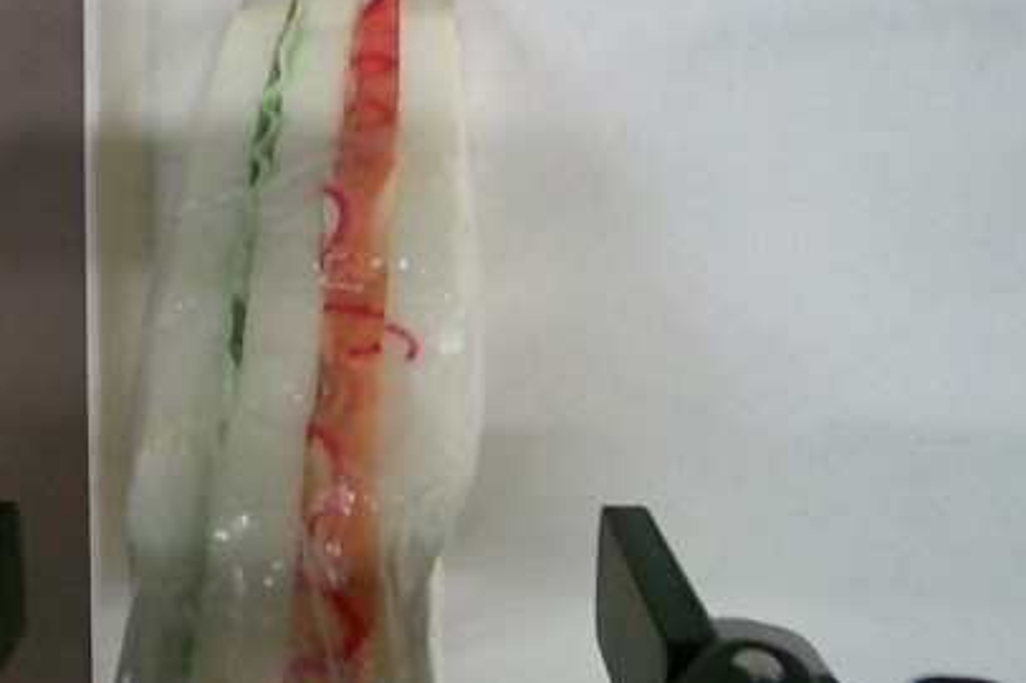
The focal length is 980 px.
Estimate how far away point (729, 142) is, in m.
0.211
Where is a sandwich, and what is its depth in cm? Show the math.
Pixel: (307, 398)
Endpoints: (142, 371), (481, 408)
Apparent size = √((481 − 142)² + (408 − 371)²) = 341 px
True size ≈ 6.0 cm
Distance from the camera = focal length × true size / apparent size = 980 × 6.0 / 341 = 17.2 cm
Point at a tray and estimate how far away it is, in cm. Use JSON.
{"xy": [837, 218], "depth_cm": 21.2}
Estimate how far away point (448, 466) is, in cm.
15.8
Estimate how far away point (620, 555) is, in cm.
13.2
